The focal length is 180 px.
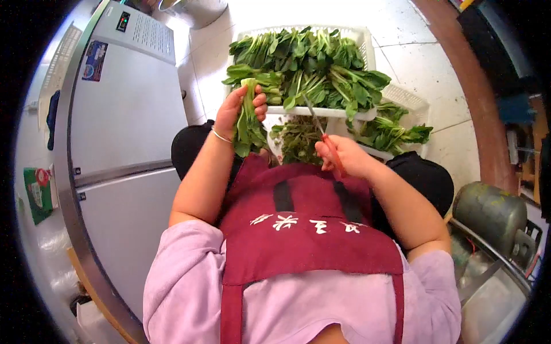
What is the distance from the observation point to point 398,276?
0.526 feet

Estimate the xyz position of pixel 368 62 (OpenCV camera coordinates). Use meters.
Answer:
(0.238, -0.334, 0.382)

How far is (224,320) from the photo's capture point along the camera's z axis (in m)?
0.114

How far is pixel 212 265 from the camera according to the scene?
0.161m

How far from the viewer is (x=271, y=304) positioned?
13.9 centimetres

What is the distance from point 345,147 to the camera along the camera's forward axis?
0.976ft

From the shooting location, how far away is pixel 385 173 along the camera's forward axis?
0.902 ft

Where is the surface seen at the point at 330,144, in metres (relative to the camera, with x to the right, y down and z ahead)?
(0.078, -0.059, 0.294)

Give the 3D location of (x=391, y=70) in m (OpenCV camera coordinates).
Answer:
(0.543, -0.559, 0.652)

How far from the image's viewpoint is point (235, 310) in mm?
124

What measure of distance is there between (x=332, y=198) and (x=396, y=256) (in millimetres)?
189

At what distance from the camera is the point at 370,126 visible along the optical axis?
696 mm

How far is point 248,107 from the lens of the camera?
0.298 m
